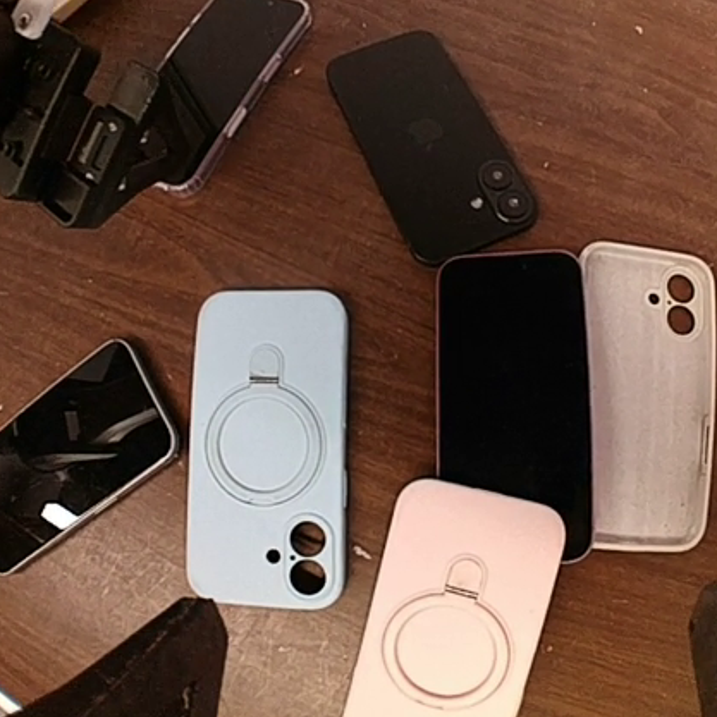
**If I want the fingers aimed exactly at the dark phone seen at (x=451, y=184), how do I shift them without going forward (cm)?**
Centering the claw on the dark phone seen at (x=451, y=184) means moving it 0.0 cm left and 3.1 cm up.

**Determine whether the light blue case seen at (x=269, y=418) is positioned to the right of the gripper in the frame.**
No

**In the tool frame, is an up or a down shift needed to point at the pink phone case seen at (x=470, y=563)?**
To aim directly at the pink phone case seen at (x=470, y=563), the end effector must shift, in its own frame, down.

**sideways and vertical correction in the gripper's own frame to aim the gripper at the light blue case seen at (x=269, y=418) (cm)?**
To line the gripper up with the light blue case seen at (x=269, y=418) in its own frame, it should move 8.4 cm left and 5.8 cm down.

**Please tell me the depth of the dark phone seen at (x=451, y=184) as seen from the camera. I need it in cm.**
The range from the camera to the dark phone seen at (x=451, y=184) is 29.9 cm.

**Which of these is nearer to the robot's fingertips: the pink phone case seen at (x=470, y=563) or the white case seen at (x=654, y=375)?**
Of the pink phone case seen at (x=470, y=563) and the white case seen at (x=654, y=375), the one with less distance to the fingertips is the pink phone case.

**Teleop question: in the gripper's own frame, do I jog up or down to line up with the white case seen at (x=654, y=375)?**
In the gripper's own frame, the vertical direction toward the white case seen at (x=654, y=375) is down.

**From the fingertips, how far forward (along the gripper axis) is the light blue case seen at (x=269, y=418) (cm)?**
The axial distance from the jaws to the light blue case seen at (x=269, y=418) is 15.5 cm.

